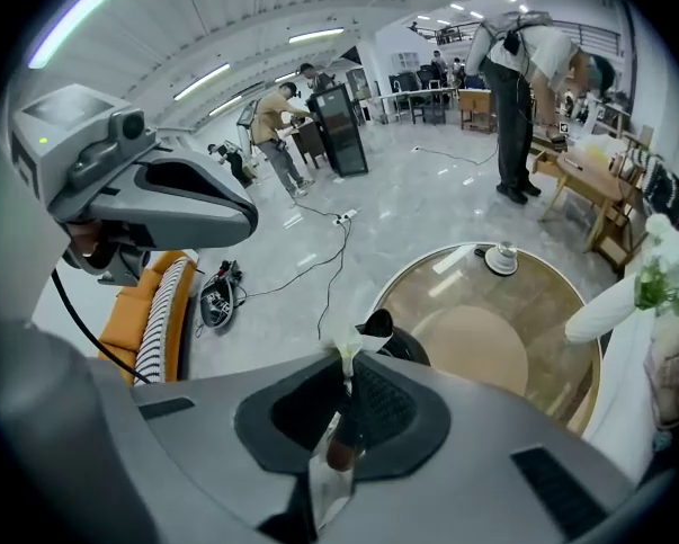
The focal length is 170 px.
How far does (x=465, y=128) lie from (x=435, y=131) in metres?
0.63

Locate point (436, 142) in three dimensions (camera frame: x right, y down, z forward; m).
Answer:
(1.466, -1.984, 1.981)

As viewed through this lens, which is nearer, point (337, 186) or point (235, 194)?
point (235, 194)

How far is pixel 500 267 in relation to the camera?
1.024ft

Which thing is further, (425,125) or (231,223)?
(425,125)

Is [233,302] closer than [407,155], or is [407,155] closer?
[233,302]

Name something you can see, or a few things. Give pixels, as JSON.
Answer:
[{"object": "tea bag", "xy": [325, 461]}]

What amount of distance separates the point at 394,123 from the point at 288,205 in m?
3.88

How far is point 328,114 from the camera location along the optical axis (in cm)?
145.3

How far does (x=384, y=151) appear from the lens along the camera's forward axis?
7.306 ft

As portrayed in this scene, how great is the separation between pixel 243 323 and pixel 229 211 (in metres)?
1.30

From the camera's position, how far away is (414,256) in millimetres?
996

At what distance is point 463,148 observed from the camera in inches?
65.51

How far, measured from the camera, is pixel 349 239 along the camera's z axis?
128.0 cm

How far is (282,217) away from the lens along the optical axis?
1.90m

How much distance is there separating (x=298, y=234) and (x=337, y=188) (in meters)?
0.80

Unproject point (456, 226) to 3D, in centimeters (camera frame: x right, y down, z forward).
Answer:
(80.9, -31.0, 100.7)

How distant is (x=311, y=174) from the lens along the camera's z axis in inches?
100.75
